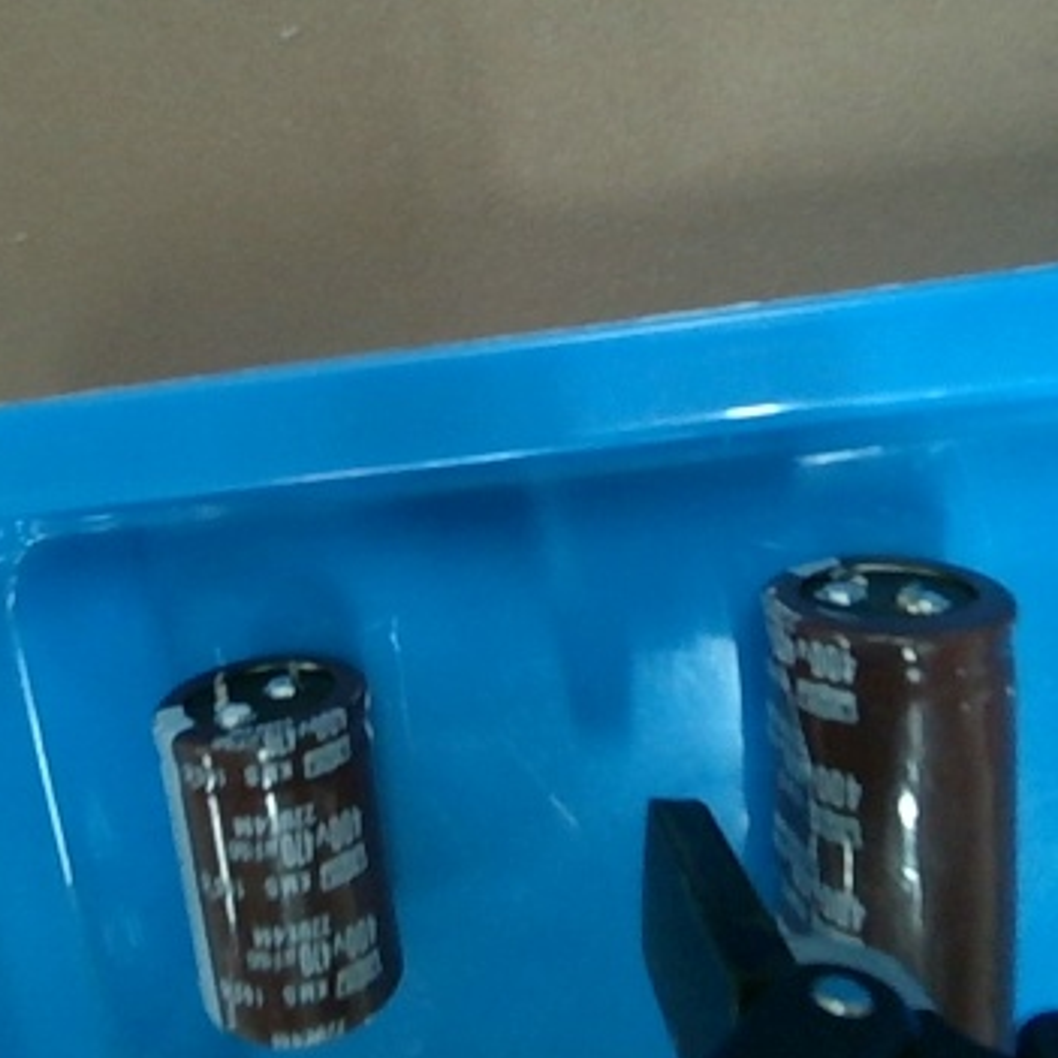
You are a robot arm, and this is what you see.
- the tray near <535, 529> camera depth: 16.8 centimetres
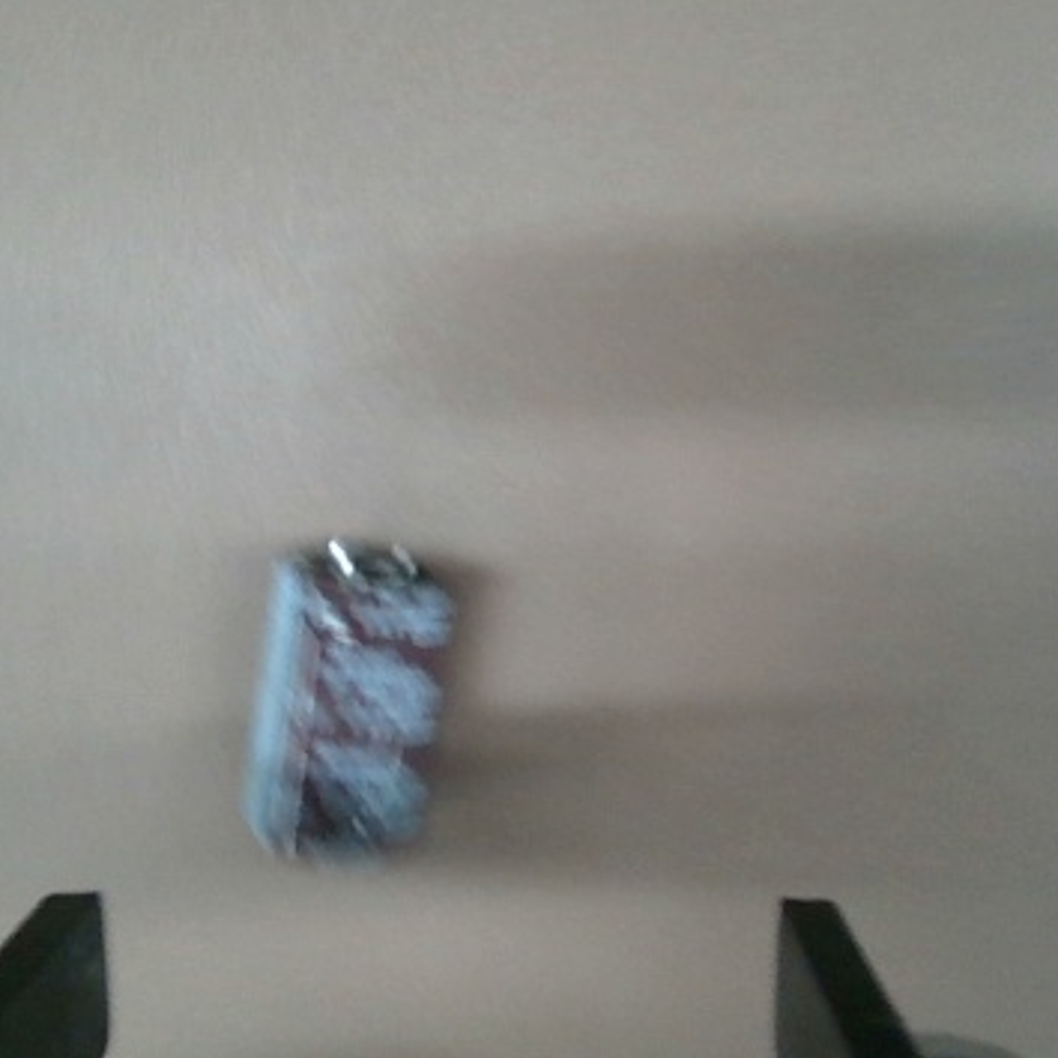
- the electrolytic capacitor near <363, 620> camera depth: 18.5 centimetres
